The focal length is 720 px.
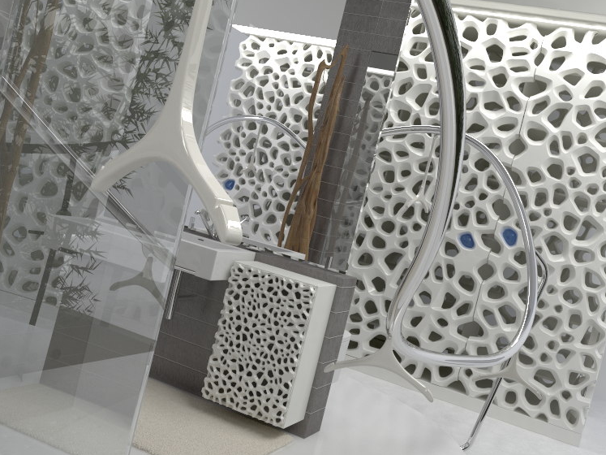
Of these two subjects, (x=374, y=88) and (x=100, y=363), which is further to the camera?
(x=374, y=88)

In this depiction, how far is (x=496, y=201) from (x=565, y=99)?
241 cm

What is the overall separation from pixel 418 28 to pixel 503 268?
248 centimetres

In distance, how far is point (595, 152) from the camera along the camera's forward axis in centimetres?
540

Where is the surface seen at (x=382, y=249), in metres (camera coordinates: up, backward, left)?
(-0.18, -6.10, -0.68)

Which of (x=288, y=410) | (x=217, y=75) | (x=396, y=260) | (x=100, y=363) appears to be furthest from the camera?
(x=396, y=260)

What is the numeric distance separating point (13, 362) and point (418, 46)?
520 cm

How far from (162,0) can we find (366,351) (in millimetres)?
4547

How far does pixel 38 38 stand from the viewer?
5.30ft

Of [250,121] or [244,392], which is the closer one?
[244,392]

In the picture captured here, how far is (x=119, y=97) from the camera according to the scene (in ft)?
6.19

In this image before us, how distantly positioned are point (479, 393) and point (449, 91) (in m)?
4.57

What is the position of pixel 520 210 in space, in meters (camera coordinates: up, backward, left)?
(0.11, -4.57, -1.40)

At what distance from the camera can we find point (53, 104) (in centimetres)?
170

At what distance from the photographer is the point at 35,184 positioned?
1710 mm

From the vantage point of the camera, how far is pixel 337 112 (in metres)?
3.86

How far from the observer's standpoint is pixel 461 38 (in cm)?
588

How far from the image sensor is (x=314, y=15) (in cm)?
395

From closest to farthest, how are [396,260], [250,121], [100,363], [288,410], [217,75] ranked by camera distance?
[100,363], [217,75], [288,410], [250,121], [396,260]

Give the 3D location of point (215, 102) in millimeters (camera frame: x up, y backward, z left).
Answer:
(721, -4181, 506)

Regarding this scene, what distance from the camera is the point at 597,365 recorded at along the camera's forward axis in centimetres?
531

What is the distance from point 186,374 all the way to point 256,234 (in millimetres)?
864

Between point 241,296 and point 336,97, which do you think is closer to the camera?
point 241,296
